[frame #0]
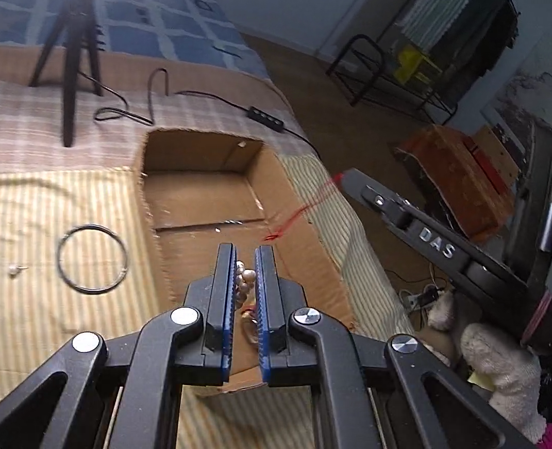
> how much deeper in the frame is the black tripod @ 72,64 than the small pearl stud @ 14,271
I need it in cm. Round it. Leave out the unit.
5
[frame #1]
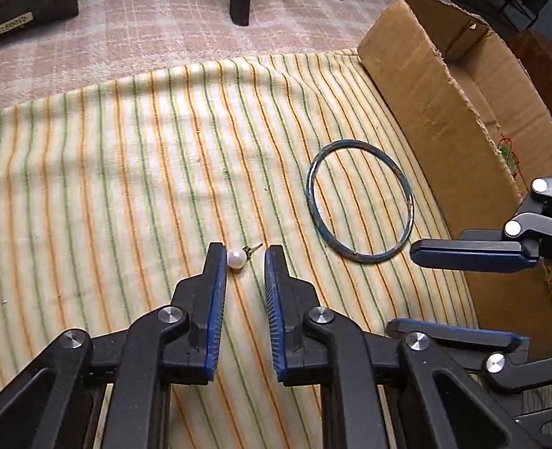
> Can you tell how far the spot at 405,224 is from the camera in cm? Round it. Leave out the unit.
17
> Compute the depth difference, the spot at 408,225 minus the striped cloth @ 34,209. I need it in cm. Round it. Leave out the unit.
6
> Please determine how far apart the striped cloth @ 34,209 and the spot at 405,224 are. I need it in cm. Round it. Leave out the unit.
19
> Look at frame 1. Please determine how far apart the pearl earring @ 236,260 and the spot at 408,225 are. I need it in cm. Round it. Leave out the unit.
10
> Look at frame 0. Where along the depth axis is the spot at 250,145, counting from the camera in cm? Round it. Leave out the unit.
39
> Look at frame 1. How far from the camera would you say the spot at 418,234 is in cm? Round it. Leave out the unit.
18
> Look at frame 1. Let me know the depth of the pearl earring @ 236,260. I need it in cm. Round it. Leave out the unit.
13
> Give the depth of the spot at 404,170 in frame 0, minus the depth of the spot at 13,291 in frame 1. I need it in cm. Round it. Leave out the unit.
158
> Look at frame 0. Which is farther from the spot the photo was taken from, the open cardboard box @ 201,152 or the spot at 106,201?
open cardboard box @ 201,152
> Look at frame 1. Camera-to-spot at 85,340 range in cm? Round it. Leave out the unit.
7
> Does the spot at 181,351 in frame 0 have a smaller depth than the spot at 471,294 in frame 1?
Yes
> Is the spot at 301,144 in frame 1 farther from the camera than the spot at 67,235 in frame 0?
No
